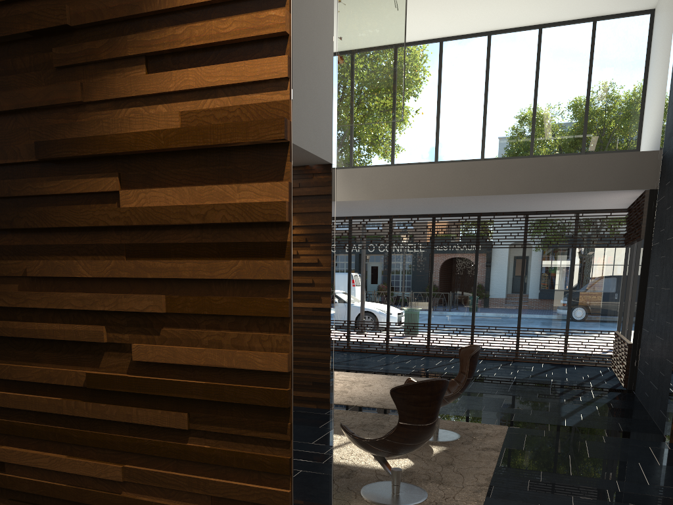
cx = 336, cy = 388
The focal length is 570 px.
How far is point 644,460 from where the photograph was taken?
502cm

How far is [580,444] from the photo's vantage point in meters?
5.50

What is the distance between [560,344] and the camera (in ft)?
35.1

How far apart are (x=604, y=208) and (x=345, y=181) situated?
4.61 m

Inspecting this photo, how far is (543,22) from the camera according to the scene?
386 inches

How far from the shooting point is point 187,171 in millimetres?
1483

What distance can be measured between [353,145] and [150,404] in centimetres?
1098

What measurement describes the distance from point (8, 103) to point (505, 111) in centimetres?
1048

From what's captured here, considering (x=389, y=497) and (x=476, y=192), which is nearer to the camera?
(x=389, y=497)

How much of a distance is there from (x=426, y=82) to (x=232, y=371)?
36.2 ft

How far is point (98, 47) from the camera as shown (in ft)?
4.88

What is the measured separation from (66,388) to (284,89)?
1.10 meters

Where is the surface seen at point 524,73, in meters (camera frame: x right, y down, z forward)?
(3.36, -5.61, 10.11)

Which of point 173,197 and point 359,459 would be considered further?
point 359,459

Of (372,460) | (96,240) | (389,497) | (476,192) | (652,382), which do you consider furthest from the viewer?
(476,192)

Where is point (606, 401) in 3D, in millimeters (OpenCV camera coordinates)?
(3559, 168, 7475)

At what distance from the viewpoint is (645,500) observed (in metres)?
4.10

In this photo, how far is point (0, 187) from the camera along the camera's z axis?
5.59 feet

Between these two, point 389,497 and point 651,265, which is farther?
point 651,265

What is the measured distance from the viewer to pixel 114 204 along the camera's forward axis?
1581 millimetres

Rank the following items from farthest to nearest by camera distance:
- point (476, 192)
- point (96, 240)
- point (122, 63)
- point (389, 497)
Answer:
1. point (476, 192)
2. point (389, 497)
3. point (96, 240)
4. point (122, 63)

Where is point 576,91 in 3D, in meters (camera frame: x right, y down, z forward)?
(4.18, -5.19, 9.89)

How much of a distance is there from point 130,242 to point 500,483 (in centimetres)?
357
